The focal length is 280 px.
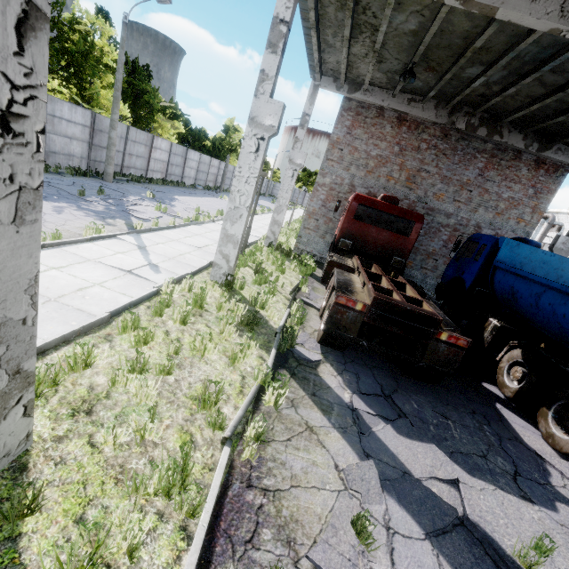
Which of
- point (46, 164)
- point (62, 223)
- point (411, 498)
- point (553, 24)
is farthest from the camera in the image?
point (46, 164)

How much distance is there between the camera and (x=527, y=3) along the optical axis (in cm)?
561

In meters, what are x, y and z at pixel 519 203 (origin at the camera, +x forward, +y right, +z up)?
(13.27, 10.97, 3.80)

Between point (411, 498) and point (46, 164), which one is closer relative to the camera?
point (411, 498)

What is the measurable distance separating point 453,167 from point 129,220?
14535mm

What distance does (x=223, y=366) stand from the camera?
4828mm

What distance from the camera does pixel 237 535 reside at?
8.68ft

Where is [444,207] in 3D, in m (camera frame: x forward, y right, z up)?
(13.81, 7.75, 3.73)

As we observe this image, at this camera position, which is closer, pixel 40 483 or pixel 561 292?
pixel 40 483

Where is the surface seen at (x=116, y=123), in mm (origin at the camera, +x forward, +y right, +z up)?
(17016, -10023, 9651)

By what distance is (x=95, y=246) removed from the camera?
7.89m

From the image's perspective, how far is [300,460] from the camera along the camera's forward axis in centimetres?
359

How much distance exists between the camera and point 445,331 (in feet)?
18.3

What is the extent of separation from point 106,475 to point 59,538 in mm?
540

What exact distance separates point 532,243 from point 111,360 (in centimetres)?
1274

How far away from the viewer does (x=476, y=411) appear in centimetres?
604

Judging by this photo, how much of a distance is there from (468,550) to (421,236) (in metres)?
13.3

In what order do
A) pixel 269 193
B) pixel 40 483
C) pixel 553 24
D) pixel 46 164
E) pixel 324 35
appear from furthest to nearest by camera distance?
pixel 269 193
pixel 46 164
pixel 324 35
pixel 553 24
pixel 40 483

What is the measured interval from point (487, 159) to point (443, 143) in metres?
2.13

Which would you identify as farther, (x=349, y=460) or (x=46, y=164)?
(x=46, y=164)

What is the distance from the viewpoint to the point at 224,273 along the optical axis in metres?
8.16

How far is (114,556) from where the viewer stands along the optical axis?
223 cm

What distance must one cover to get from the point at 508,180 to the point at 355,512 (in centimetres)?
1561
